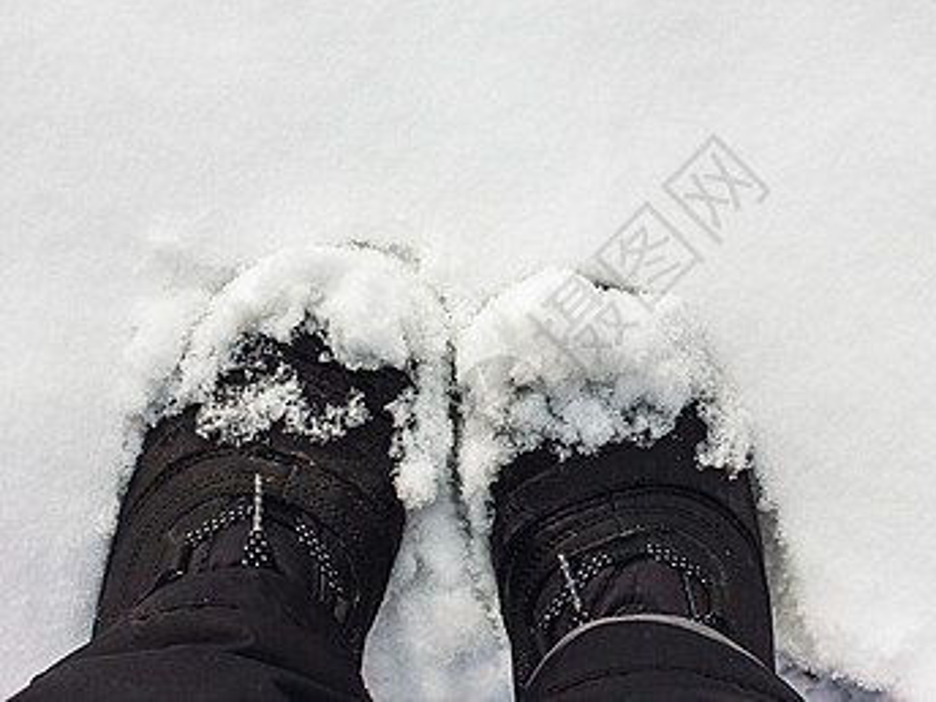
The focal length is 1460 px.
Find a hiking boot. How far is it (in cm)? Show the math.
Location: (270, 485)
Edges: (104, 578), (406, 387)
Size in the image = √((406 - 104)² + (578 - 387)²) = 357 px
Actual size ≈ 15.4 cm
Distance = focal length · actual size / size in the image = 1460 · 15.4 / 357 = 63.0 cm
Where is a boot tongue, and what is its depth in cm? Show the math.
Location: (635, 591)
Edges: (580, 594), (684, 589)
Size in the image = √((684 - 580)² + (594 - 589)²) = 104 px
Actual size ≈ 4.5 cm
Distance = focal length · actual size / size in the image = 1460 · 4.5 / 104 = 63.2 cm
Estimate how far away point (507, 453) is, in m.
0.646
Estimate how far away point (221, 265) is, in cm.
63.2
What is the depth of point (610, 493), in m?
0.652
